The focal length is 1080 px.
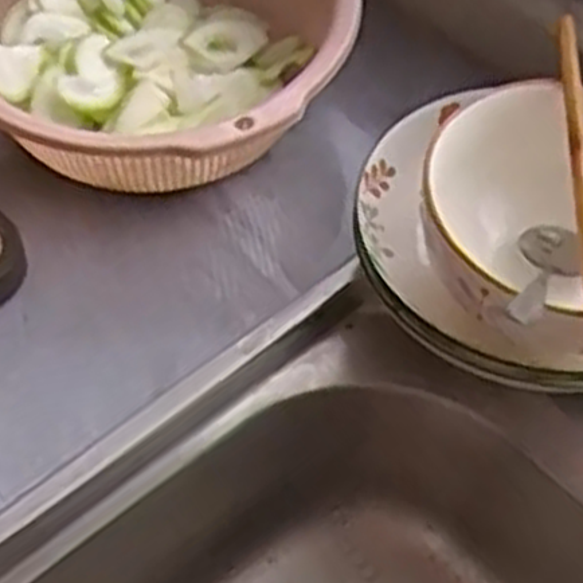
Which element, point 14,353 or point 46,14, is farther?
point 46,14

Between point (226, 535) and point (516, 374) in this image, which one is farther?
point (226, 535)

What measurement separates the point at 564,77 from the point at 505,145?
0.130 feet

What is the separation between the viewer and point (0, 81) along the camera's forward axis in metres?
0.560

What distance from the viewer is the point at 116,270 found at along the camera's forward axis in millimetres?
558

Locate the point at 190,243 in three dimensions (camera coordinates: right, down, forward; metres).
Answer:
(-0.054, -0.025, 0.572)

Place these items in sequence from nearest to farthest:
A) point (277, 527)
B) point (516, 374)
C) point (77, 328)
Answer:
point (516, 374)
point (77, 328)
point (277, 527)

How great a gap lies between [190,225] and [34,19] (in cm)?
15.1

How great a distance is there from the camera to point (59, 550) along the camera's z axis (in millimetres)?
484

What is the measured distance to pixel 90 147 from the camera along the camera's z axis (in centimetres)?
50.7

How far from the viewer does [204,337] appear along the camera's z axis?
1.758 ft

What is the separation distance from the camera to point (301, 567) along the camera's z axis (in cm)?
62.3

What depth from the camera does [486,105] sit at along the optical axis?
0.497 meters

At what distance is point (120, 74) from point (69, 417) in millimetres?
194

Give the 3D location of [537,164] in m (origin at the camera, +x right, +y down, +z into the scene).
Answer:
(0.116, -0.060, 0.520)

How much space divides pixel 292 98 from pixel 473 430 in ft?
0.624

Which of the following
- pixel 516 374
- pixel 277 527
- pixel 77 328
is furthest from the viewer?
pixel 277 527

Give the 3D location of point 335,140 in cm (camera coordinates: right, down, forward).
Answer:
(2.4, -8.6, 61.8)

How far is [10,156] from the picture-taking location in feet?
2.008

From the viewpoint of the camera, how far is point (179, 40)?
60.6 centimetres

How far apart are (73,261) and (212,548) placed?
172 millimetres

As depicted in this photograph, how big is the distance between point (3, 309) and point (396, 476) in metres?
0.228

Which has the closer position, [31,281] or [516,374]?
[516,374]
